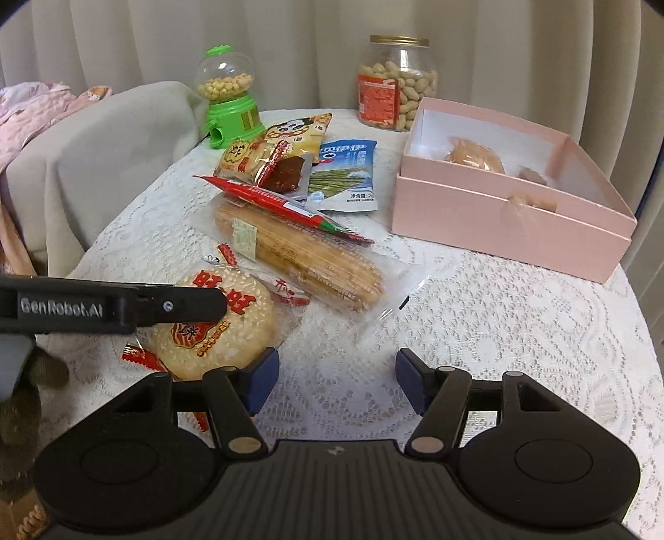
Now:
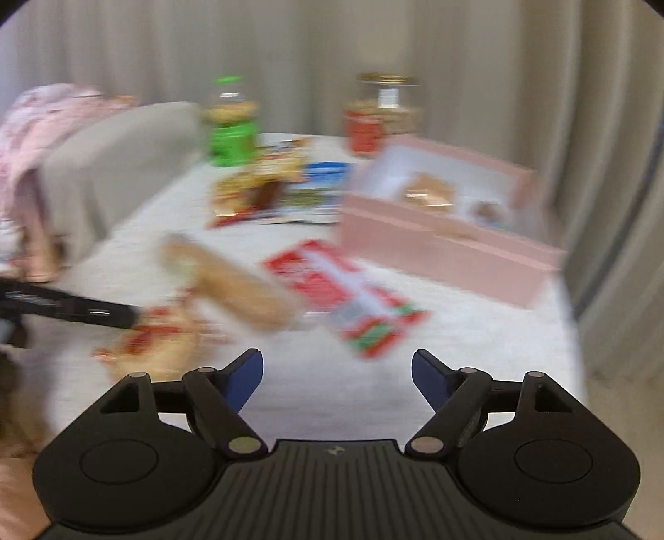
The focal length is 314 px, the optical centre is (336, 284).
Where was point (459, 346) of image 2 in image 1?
[558, 334]
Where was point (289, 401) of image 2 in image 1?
hidden
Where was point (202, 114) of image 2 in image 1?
[191, 93]
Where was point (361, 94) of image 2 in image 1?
[373, 58]
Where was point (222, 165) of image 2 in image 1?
[221, 147]
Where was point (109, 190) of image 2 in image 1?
[92, 189]
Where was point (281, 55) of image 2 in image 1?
[274, 24]
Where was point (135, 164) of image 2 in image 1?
[120, 154]
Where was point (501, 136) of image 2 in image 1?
[519, 100]
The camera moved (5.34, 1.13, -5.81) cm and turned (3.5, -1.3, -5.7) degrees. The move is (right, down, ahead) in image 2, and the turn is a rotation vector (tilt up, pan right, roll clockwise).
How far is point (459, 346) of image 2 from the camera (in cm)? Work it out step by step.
Same point in image 1: (558, 334)
Lens distortion: too large to triangulate
Depth by eye: about 21.8 cm
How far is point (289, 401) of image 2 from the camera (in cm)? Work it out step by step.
Same point in image 1: hidden, so can't triangulate
Depth by eye: about 18.5 cm
